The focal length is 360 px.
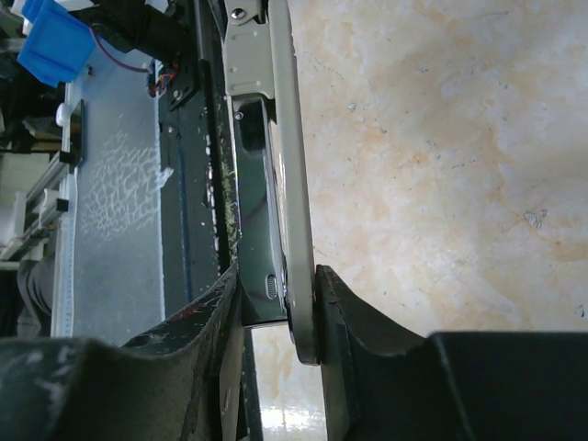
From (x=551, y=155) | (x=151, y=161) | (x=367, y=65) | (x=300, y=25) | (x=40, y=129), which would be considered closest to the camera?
(x=551, y=155)

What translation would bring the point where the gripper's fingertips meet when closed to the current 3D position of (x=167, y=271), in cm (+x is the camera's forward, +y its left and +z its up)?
(33.1, 16.5, -4.4)

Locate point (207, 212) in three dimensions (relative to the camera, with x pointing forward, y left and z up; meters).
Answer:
(0.445, 0.107, 0.013)

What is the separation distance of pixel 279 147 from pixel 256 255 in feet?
0.138

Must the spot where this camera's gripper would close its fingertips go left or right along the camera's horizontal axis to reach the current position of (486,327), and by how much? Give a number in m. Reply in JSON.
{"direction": "right", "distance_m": 0.125}

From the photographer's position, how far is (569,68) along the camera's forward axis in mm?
214

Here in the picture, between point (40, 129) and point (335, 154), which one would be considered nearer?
point (335, 154)

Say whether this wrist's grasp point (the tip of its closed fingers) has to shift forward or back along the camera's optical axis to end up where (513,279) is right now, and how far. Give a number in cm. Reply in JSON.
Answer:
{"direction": "forward", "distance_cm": 7.0}

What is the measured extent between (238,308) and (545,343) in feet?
0.243

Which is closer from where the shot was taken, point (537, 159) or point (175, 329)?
point (175, 329)

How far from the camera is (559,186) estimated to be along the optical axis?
0.688 ft

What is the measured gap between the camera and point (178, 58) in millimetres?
525

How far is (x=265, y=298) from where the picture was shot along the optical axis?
133 millimetres

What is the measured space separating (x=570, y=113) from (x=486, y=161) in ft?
0.166

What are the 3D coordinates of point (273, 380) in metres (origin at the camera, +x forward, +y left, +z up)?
(0.339, 0.019, -0.149)

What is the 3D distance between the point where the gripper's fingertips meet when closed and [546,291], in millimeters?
163

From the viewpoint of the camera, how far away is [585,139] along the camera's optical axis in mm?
204

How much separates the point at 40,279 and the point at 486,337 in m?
1.097

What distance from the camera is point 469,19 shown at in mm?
259

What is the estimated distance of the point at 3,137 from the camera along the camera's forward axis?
2.616 meters

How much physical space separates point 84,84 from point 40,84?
8.331ft

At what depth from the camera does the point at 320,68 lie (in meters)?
0.352

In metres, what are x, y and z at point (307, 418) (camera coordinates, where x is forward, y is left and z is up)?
(0.306, -0.012, -0.167)

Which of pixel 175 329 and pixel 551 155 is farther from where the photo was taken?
pixel 551 155

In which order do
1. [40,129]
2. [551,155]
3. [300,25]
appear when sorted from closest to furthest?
1. [551,155]
2. [300,25]
3. [40,129]

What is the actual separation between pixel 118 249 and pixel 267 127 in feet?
1.727

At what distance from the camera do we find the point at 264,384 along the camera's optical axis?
0.346 meters
